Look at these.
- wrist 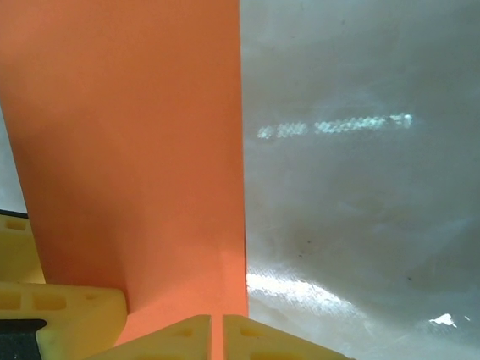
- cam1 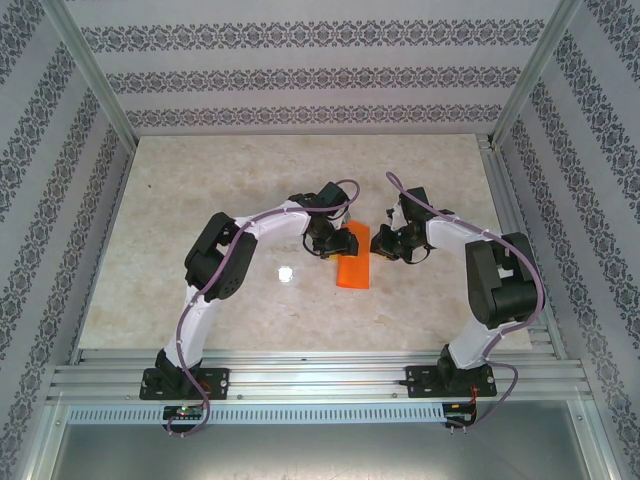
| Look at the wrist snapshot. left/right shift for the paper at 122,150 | Left: 31 mm. |
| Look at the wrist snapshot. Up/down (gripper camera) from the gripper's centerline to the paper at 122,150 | Up. |
